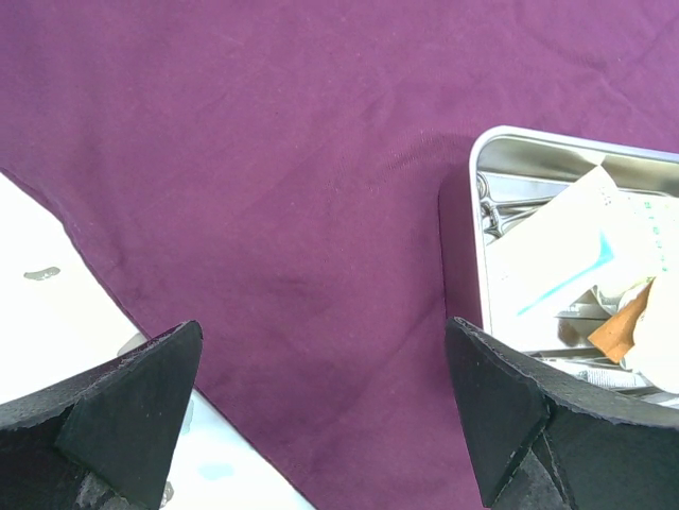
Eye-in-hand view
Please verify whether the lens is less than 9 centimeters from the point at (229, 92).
No
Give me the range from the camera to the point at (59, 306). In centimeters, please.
18.4 centimeters
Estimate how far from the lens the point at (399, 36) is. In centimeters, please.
27.1 centimeters
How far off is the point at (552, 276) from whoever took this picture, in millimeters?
249 millimeters
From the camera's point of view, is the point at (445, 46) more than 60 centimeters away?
No
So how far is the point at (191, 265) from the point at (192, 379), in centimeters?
7.7 centimeters
